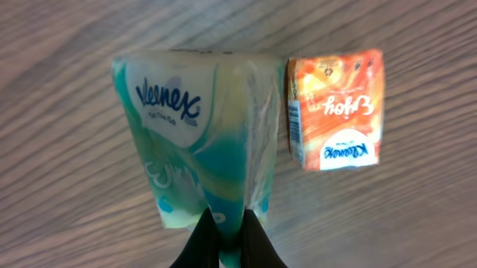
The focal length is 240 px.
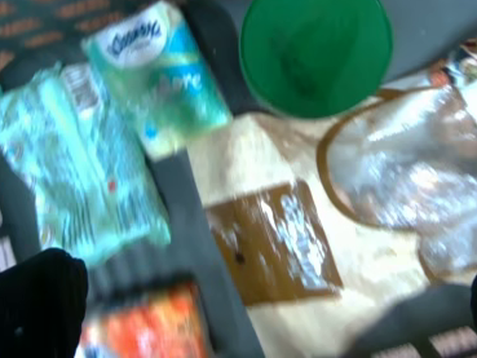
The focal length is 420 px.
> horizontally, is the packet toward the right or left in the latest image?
left
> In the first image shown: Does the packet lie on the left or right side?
right
